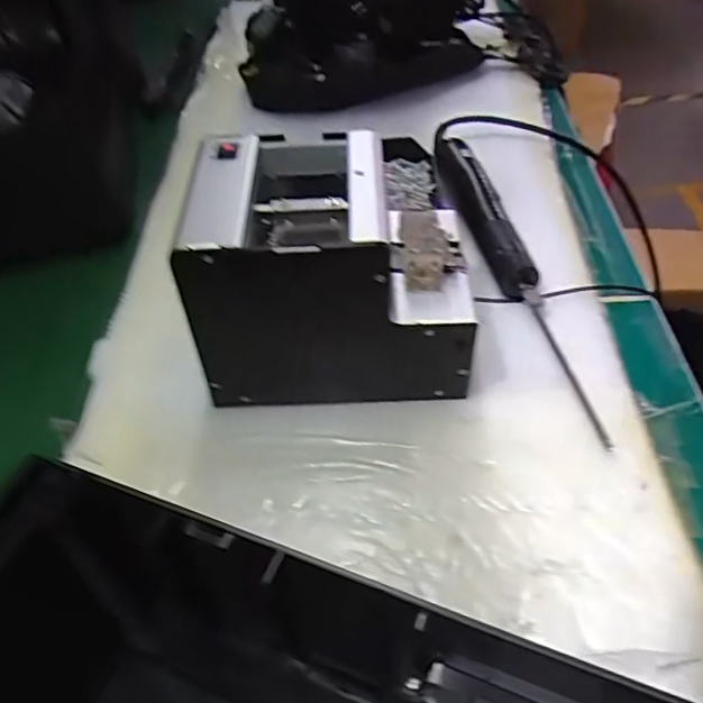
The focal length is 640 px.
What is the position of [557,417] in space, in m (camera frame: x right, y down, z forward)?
(0.138, 0.044, 0.430)

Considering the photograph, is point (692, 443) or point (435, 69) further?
point (435, 69)

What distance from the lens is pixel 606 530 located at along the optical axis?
1.248ft

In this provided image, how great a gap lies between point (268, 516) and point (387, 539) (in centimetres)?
7.4

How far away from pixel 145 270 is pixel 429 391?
0.253m

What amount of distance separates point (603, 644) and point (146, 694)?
236mm

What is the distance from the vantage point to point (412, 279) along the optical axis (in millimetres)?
420

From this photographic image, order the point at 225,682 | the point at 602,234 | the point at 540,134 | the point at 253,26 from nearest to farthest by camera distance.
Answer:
the point at 225,682, the point at 602,234, the point at 540,134, the point at 253,26

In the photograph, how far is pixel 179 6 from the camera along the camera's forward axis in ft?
3.880

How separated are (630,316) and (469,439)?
0.187 m

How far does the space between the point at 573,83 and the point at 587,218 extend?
0.751 m

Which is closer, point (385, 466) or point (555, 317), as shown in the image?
point (385, 466)

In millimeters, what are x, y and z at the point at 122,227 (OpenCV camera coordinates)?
(-233, -127, 655)

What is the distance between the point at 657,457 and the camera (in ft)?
1.352

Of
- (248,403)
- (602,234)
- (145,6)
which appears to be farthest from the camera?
(145,6)

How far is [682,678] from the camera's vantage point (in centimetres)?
32.5

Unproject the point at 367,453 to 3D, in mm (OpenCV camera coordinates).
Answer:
(11, 67, 424)

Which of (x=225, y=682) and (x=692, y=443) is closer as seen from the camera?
(x=225, y=682)

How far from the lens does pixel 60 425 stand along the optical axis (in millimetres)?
447

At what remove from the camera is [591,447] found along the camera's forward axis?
0.414 meters

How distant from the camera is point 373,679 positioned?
30.8cm

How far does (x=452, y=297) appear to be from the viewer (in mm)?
419

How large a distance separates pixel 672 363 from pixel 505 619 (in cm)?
24.3
